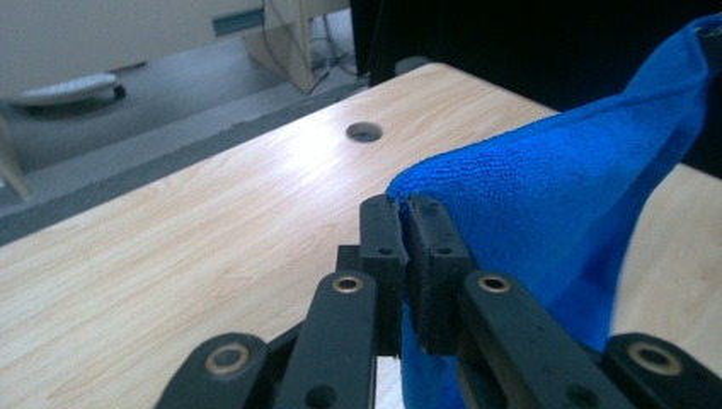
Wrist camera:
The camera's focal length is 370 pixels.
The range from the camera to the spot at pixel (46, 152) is 1397 millimeters.
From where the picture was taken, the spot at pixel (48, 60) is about 1117 millimeters away.
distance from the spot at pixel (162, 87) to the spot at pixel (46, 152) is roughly 568 millimeters
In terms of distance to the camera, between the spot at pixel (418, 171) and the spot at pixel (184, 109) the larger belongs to the spot at pixel (184, 109).
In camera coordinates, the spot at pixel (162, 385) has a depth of 265 millimeters.
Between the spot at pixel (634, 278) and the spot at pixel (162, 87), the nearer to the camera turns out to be the spot at pixel (634, 278).
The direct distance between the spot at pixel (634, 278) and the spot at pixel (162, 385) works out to 406 millimeters.
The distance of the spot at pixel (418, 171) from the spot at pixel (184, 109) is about 1753 millimeters.
